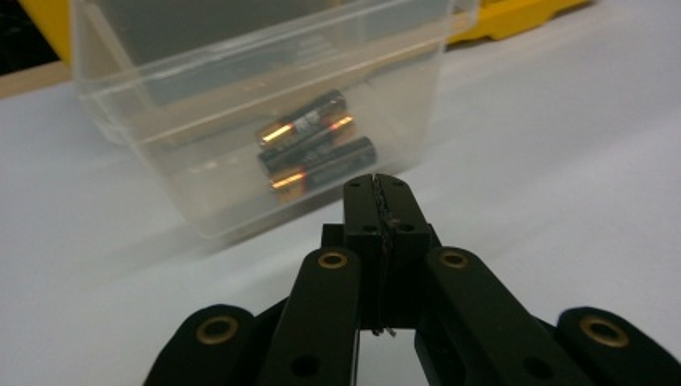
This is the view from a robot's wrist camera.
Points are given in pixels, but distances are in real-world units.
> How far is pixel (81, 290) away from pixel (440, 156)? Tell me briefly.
Somewhere around 7.6 inches.
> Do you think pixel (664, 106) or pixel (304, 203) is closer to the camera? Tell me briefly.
Pixel (304, 203) sits closer.
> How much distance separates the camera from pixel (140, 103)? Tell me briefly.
It's roughly 3.4 inches from the lens.
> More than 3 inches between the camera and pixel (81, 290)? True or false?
True.
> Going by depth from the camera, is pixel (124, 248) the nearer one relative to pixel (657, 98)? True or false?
True.
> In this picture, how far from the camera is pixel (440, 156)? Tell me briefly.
That's 7.8 inches.
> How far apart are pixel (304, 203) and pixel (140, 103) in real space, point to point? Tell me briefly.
It's about 4.1 inches.
